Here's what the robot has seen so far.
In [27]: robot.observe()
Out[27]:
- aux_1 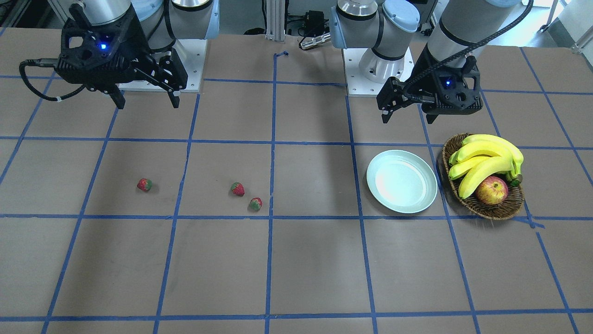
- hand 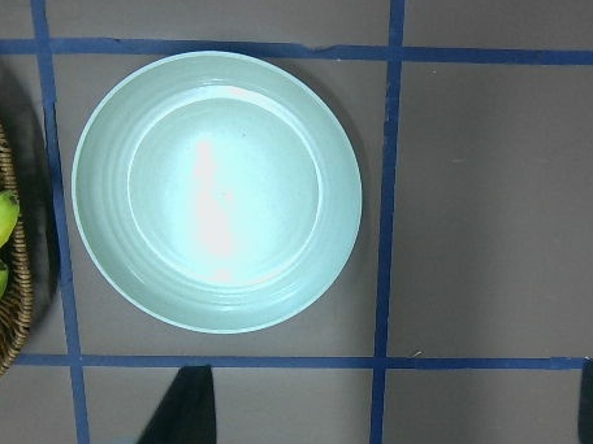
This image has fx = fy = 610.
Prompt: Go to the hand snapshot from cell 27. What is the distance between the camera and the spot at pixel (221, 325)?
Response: 44.9 cm

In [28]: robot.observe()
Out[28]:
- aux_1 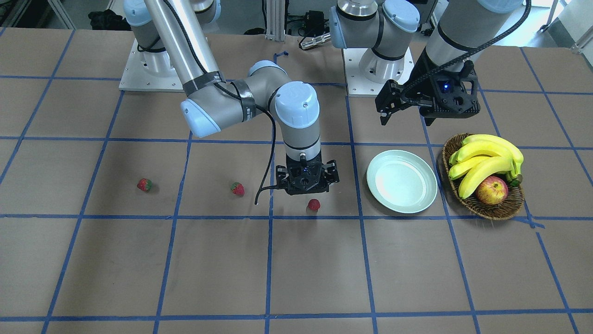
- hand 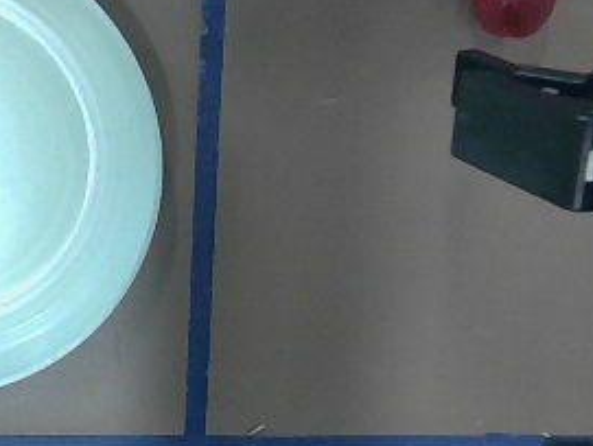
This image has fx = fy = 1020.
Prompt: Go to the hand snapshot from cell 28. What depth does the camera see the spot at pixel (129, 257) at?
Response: 42.1 cm

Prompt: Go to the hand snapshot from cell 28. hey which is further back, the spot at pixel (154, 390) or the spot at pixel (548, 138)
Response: the spot at pixel (154, 390)

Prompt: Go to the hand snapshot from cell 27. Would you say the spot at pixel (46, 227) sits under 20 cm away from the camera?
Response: no

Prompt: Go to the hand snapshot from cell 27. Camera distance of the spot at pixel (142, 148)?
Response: 43.2 cm

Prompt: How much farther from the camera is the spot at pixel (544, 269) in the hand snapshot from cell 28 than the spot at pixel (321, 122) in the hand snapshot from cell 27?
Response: 6.5 cm

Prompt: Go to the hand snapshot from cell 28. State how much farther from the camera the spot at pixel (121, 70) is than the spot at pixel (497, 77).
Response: 8.4 cm

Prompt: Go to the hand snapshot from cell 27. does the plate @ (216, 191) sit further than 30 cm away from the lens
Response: yes

